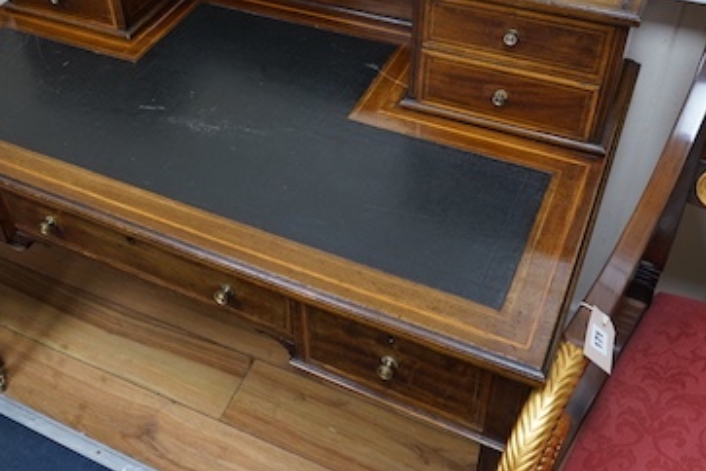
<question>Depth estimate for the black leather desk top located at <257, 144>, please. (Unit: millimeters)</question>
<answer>1580</answer>
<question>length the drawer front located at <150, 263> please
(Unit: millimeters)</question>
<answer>422</answer>
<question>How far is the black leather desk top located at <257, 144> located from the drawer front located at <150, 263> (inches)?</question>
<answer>8.7</answer>
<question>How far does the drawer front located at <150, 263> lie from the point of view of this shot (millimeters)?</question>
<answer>1586</answer>
